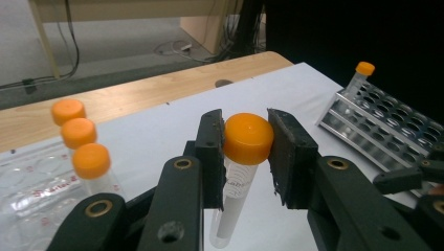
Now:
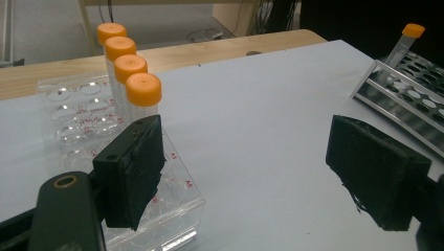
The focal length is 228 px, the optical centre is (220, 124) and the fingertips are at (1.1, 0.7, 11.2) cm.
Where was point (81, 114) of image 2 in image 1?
[36, 199]
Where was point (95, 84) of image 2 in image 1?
[54, 157]
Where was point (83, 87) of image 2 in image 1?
[39, 163]
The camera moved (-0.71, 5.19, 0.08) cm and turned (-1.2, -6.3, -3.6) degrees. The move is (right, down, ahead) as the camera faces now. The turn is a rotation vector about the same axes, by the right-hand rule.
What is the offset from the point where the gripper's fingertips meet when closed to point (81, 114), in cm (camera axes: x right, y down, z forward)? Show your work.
Same point in image 1: (36, 199)
Lens distortion: small
Without the rotation = (36, 199) rotated by (1.2, 6.3, 3.6) degrees = (71, 178)
Disparity in y = 178 - 114 = 64 px
Pixels from centre = 178 - 124 = 54 px
Depth = (focal length · move down - pixels from centre · move ahead) / disparity = (228 · 5.19 - 54 · 0.08) / 64 = (1183.32 - 4.32) / 64 = 1179 / 64 = 18.4 cm
Right of the camera ≈ -11.4 cm
Down from the camera ≈ -0.8 cm
From the fingertips = (right, down, depth) - fingertips = (-11.4, -0.8, 18.4) - (1.1, 0.7, 11.2) = (-12.5, -1.5, 7.2) cm
If I closed now, would that point be between the fingertips? no
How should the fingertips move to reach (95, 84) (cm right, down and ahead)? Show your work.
Same point in image 1: (54, 157)
Lens distortion: small
Without the rotation = (54, 157) rotated by (1.2, 6.3, 3.6) degrees = (89, 141)
Disparity in y = 141 - 84 = 57 px
Pixels from centre = 141 - 124 = 17 px
Depth = (focal length · move down - pixels from centre · move ahead) / disparity = (228 · 5.19 - 17 · 0.08) / 57 = (1183.32 - 1.36) / 57 = 1181.96 / 57 = 20.7 cm
Right of the camera = (x - centre x) · depth / focal length = (95 - 220) · 20.7 / 228 = -11.3 cm
Down from the camera = (y - centre y) · depth / focal length = (84 - 124) · 20.7 / 228 = -3.6 cm
From the fingertips = (right, down, depth) - fingertips = (-11.3, -3.6, 20.7) - (1.1, 0.7, 11.2) = (-12.4, -4.3, 9.5) cm
If I closed now, would that point be between the fingertips? no
